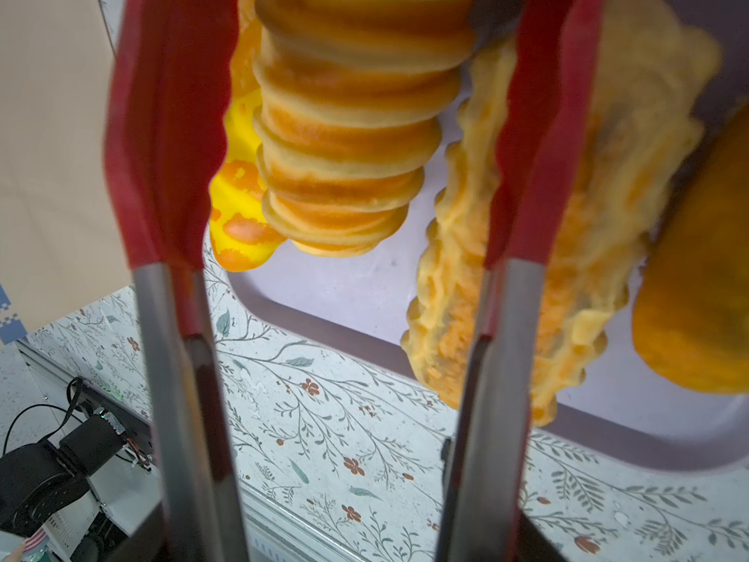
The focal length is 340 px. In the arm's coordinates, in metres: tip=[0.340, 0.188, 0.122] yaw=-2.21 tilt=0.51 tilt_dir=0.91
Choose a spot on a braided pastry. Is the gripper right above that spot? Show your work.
Braided pastry: pixel (595, 205)
Going straight down, the gripper lands at: (410, 328)
Gap right in the picture ≈ 0.049 m
Gap up in the picture ≈ 0.059 m
Picture right, in the arm's axes = (cos(yaw), sin(yaw)) = (cos(-2.21), sin(-2.21)) = (-0.597, -0.803)
Picture up, in the arm's axes = (-sin(yaw), cos(yaw)) = (0.803, -0.597)
Move = gap right * picture right + gap up * picture up = 0.049 * (-0.597, -0.803) + 0.059 * (0.803, -0.597) = (0.018, -0.075) m
Goal = tip + move = (0.340, 0.188) + (0.018, -0.075) = (0.358, 0.113) m
Length of the move = sqrt(0.018^2 + (-0.075)^2) = 0.077 m
Lined up (within 0.02 m)? 0.077 >= 0.02, so no
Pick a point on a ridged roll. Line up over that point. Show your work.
Ridged roll: pixel (349, 98)
Going straight down, the gripper lands at: (410, 328)
Gap right in the picture ≈ -0.018 m
Gap up in the picture ≈ 0.083 m
Picture right, in the arm's axes = (cos(yaw), sin(yaw)) = (cos(-2.21), sin(-2.21)) = (-0.597, -0.803)
Picture up, in the arm's axes = (-sin(yaw), cos(yaw)) = (0.803, -0.597)
Move = gap right * picture right + gap up * picture up = -0.018 * (-0.597, -0.803) + 0.083 * (0.803, -0.597) = (0.077, -0.035) m
Goal = tip + move = (0.340, 0.188) + (0.077, -0.035) = (0.417, 0.153) m
Length of the move = sqrt(0.077^2 + (-0.035)^2) = 0.085 m
Lined up before the move (within 0.02 m)? 0.085 >= 0.02, so no
